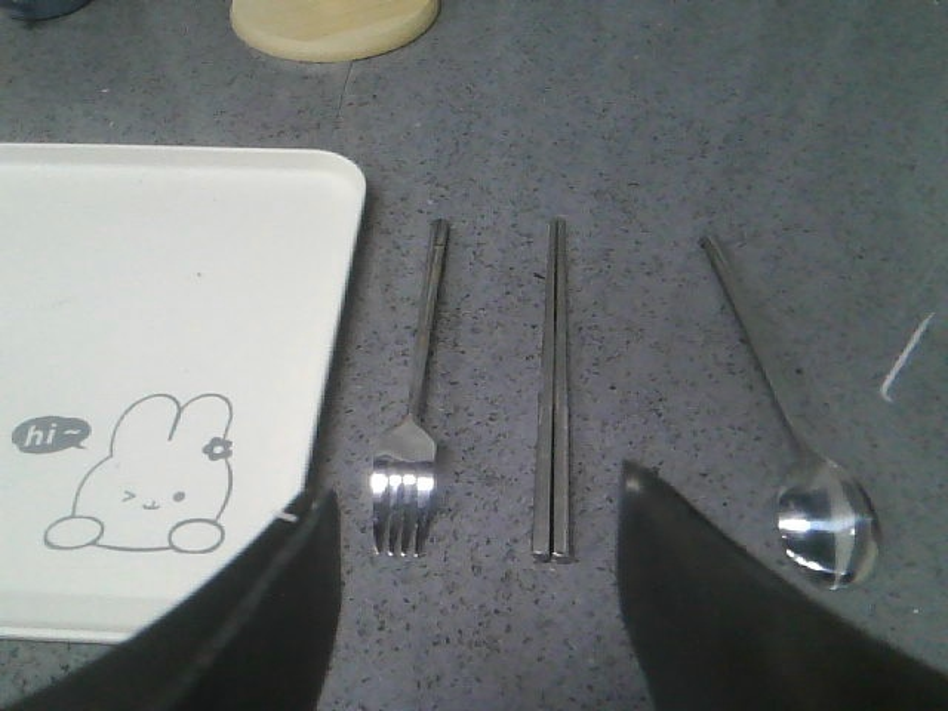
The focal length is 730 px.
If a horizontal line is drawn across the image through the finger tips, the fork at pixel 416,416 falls above it.
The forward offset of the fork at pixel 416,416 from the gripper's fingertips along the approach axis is 0.174 m.
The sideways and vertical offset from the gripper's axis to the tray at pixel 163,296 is 0.153 m left and 0.035 m down.
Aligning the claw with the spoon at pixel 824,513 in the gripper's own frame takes 0.130 m right and 0.088 m down.
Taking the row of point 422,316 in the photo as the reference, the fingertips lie below it.
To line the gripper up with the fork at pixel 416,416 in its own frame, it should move 0.026 m left and 0.066 m down.
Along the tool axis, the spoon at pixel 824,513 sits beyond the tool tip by 0.139 m.
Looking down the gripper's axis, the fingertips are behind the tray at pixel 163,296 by 0.242 m.
